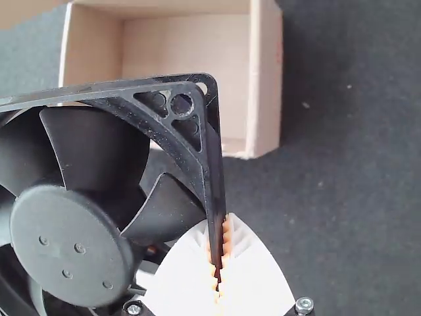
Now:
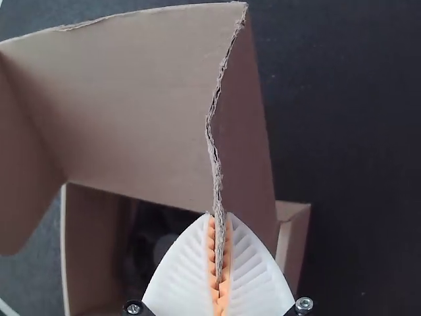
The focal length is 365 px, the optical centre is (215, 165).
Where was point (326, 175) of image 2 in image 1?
out of view
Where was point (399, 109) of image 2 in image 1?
out of view
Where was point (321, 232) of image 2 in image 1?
[300, 30]
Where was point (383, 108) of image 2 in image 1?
out of view
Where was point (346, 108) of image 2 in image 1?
out of view
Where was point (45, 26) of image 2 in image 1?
out of view
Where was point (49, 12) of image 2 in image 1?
out of view
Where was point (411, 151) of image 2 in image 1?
out of view
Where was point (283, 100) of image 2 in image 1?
out of view
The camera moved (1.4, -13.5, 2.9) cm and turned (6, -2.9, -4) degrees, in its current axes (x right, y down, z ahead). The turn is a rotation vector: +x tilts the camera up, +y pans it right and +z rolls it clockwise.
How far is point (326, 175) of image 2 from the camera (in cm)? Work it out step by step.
Match in image 1: out of view, so can't triangulate
Depth ≈ 27.2 cm
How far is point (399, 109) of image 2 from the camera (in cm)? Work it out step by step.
Match in image 1: out of view, so can't triangulate
Depth ≈ 24.8 cm
